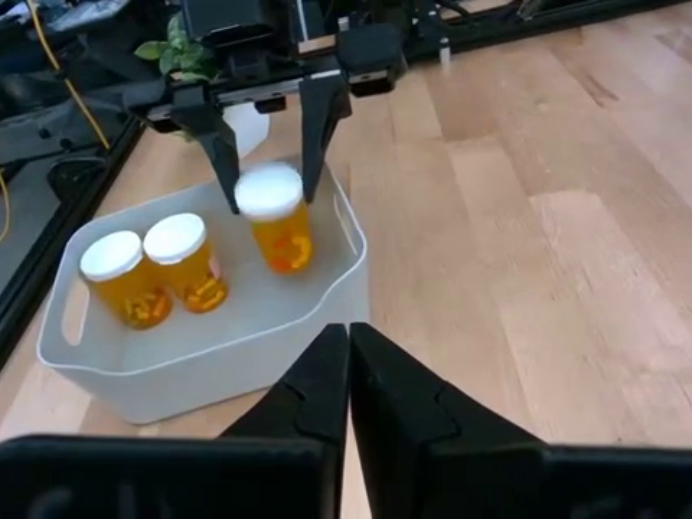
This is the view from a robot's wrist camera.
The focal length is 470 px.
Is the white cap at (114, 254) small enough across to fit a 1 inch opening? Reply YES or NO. NO
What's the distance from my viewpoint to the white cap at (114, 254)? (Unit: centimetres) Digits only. 33.4
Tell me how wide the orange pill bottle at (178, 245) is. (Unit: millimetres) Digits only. 40
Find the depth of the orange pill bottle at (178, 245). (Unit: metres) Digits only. 0.328
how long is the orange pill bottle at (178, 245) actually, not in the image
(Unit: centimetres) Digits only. 7.4
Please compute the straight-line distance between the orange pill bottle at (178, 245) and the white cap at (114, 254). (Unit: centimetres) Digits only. 4.8
